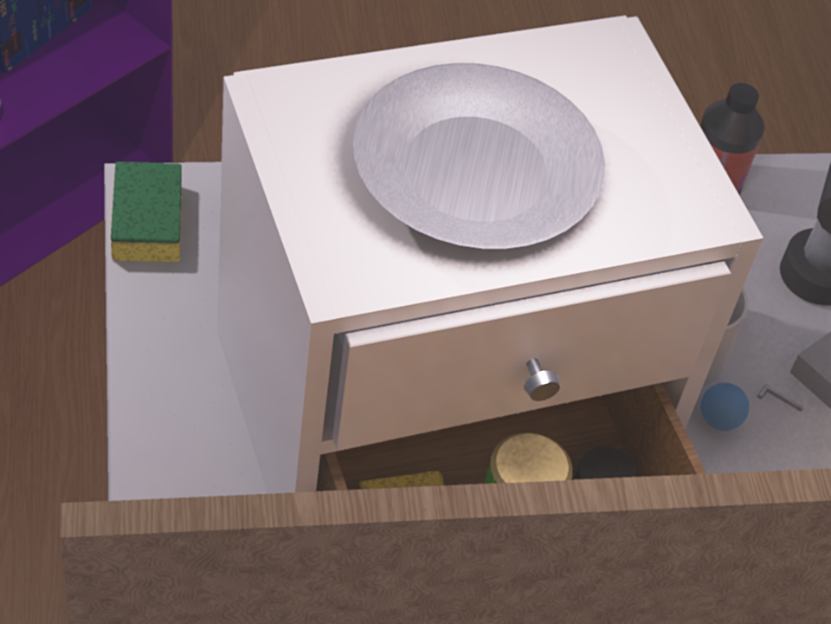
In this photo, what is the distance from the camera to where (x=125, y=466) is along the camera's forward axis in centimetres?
148.3

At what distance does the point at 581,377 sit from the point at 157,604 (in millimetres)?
514

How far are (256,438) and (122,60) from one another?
1.315 metres

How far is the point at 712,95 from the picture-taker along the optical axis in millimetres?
3193

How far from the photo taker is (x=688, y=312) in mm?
1312

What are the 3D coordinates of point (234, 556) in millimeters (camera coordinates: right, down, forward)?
(-94, 126, 880)

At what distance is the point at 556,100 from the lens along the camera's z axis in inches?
52.13

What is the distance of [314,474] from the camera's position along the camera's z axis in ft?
4.421

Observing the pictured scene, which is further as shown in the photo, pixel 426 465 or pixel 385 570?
pixel 426 465

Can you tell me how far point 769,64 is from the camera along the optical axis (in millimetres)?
3264

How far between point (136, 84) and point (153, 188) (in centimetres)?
123.7

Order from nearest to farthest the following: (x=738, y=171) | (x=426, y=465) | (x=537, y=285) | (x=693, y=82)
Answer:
(x=537, y=285)
(x=426, y=465)
(x=738, y=171)
(x=693, y=82)

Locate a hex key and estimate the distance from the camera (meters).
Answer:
(779, 396), 1.603 meters

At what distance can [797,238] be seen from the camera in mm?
1688

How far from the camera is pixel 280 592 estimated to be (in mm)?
916

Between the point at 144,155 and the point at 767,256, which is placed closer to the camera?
the point at 767,256

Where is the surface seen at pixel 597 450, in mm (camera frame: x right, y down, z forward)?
(160, 121, 1495)

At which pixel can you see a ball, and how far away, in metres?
(724,406), 1.544 metres

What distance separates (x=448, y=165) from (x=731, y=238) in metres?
0.220
